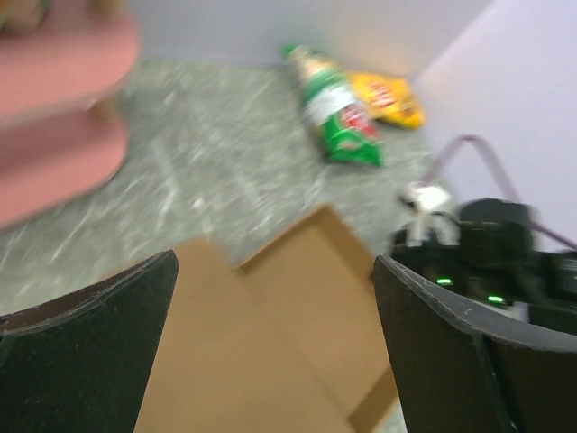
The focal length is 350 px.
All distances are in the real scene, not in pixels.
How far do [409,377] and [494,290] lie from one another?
13.14 inches

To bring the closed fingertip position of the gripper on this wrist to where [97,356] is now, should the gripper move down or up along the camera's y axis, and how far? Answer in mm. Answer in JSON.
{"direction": "down", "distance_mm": 18}

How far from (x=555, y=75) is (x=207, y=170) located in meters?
0.674

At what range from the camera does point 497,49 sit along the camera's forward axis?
0.742 m

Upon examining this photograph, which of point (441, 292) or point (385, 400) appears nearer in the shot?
point (441, 292)

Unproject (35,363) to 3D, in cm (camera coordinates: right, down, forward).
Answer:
(-4.9, 2.8, 6.8)

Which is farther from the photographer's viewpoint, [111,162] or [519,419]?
[111,162]

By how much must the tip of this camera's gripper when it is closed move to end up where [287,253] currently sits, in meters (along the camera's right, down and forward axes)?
(0.006, 0.035, 0.397)

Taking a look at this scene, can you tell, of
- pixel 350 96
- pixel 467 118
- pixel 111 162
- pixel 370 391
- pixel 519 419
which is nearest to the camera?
pixel 519 419

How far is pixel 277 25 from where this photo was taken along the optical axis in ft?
2.123

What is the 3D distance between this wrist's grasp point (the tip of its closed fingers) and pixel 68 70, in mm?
280

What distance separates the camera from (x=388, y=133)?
810mm

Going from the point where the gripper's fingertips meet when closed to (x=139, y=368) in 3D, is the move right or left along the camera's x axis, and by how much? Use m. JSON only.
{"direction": "left", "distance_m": 0.043}

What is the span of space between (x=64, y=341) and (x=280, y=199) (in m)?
0.518

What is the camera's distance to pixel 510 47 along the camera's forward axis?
2.365ft

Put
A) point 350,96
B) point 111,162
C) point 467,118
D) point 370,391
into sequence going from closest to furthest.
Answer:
point 111,162 → point 370,391 → point 350,96 → point 467,118

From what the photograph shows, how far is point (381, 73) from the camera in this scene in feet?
2.819

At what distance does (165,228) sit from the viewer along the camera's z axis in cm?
48.1

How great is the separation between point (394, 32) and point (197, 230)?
1.962 feet

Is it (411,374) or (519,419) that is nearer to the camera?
(519,419)

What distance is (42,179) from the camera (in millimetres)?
413

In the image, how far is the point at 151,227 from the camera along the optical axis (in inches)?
18.63

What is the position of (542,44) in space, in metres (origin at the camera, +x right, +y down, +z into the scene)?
(0.493, -0.337, 0.676)

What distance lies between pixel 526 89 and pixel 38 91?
822mm

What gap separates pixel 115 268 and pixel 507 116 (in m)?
0.796

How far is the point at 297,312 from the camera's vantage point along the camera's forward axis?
0.509 m

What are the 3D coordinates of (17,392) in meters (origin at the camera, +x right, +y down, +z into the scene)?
(-0.050, 0.032, 0.064)
